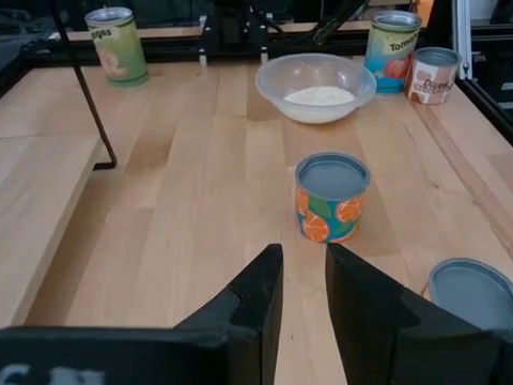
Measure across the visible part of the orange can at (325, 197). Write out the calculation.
Actual size ~ 5.7 cm
Edge pixels: (295, 197), (362, 197)
Apparent size = 362 - 295 = 67 px
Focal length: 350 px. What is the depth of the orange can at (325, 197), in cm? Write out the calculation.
Depth = focal length * actual size / apparent size = 350 * 5.7 / 67 = 29.8 cm
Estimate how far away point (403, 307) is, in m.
0.066
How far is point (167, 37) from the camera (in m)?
0.658
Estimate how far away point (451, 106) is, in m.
0.491
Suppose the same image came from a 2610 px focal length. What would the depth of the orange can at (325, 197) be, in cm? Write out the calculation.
Depth = focal length * actual size / apparent size = 2610 * 5.7 / 67 = 222.0 cm
